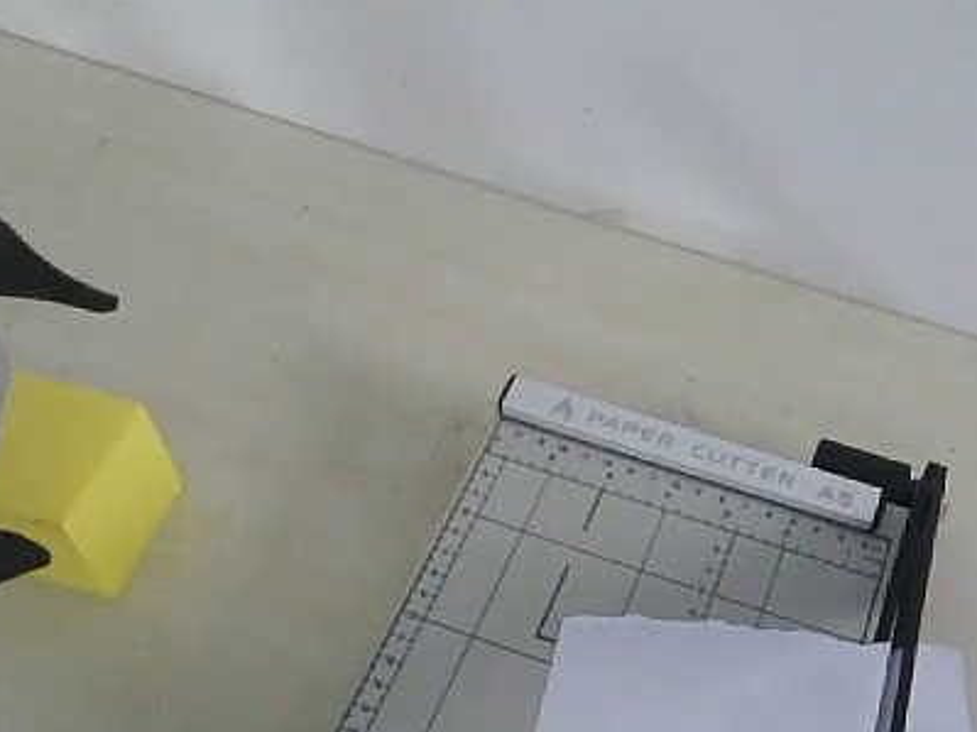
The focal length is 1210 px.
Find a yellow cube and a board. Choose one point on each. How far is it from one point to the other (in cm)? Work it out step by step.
Yellow cube: pixel (84, 473), depth: about 46.7 cm
Board: pixel (596, 505), depth: about 49.4 cm
Offset in the image plane: about 19.6 cm
Depth offset = 49.4 - 46.7 = 2.7 cm
Distance = sqrt(offset in the image plane^2 + depth offset^2) = sqrt(19.6^2 + 2.7^2) = 19.8 cm
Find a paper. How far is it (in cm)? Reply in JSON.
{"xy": [774, 711], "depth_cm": 44.8}
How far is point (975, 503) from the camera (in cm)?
54.5
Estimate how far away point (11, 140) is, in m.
0.648
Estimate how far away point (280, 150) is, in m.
0.652
